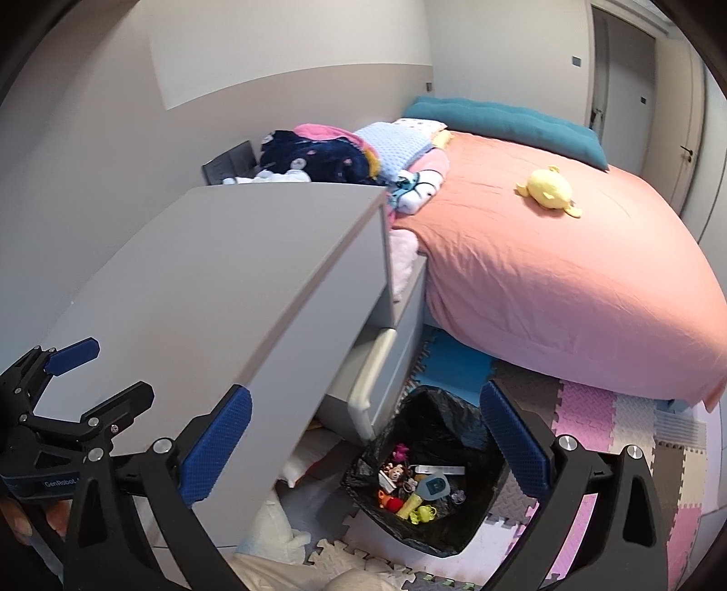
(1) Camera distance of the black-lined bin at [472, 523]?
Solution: Roughly 47.4 cm from the viewpoint.
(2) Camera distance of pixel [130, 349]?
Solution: Roughly 22.3 cm from the viewpoint.
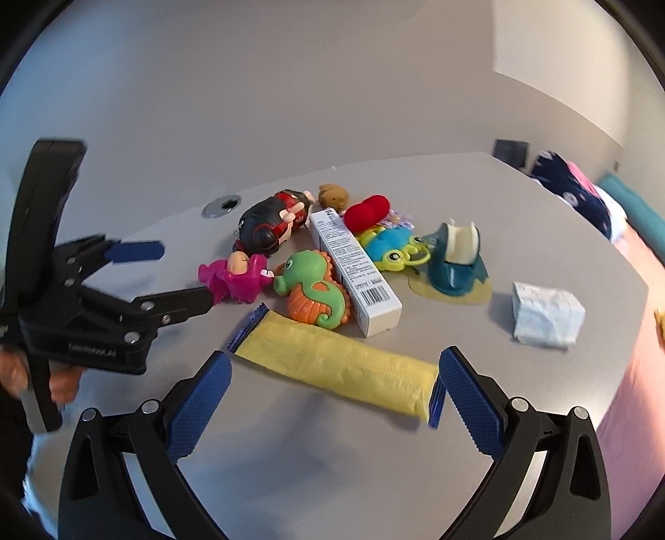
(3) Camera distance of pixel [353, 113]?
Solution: Roughly 34.6 cm from the viewpoint.
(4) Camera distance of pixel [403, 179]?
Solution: Roughly 35.9 cm from the viewpoint.
